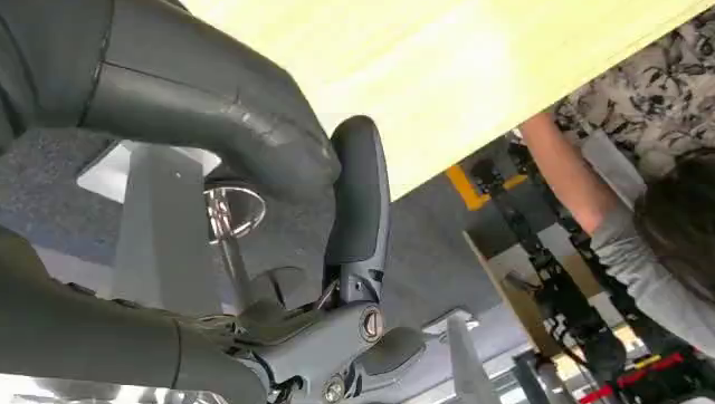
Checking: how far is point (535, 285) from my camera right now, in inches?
Its depth is about 69.8 in.
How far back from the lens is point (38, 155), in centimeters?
Point (38, 155) sits about 118.2 cm away.
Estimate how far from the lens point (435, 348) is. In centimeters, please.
The camera is 357.1 cm from point (435, 348).
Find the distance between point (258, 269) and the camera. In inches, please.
77.2 in or so.
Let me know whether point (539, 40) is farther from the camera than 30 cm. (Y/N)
Y.
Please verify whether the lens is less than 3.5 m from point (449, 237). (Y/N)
Y.
